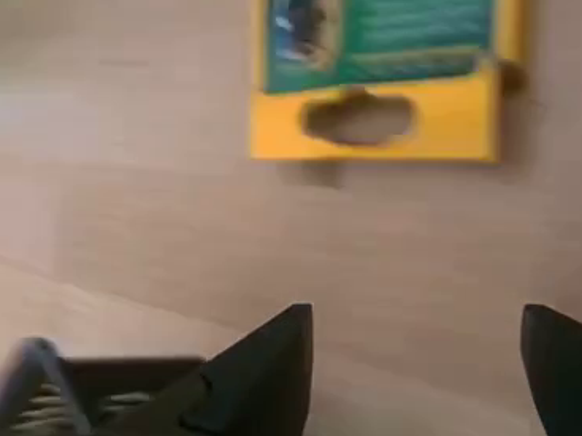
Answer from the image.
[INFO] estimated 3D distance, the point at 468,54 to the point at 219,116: 8 cm
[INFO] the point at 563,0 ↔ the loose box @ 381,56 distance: 4 cm
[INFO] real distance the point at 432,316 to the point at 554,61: 7 cm
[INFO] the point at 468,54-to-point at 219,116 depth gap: 6 cm
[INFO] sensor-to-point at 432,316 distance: 12 cm
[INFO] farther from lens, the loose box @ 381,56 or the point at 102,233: the point at 102,233
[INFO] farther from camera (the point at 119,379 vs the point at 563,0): the point at 119,379
